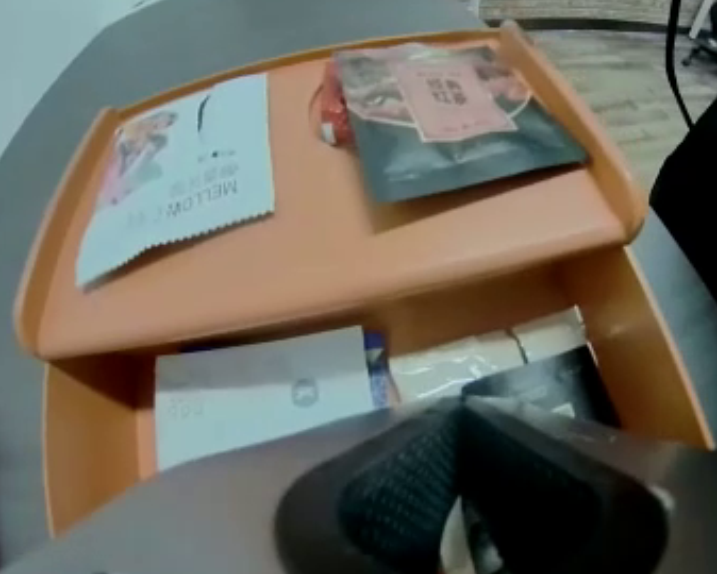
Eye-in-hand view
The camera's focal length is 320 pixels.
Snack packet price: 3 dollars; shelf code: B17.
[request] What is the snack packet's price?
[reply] The snack packet's price is 3 dollars.
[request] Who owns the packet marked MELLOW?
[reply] Can't tell from the photo
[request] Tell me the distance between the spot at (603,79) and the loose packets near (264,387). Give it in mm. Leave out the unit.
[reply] 1903
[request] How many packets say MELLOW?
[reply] There is one packet that says MELLOW.
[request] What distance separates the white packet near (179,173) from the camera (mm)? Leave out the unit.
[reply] 121
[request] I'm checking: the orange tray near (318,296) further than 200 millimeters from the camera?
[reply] no
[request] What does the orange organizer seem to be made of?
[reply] Smooth plastic
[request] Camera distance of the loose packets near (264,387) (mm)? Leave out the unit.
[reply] 138
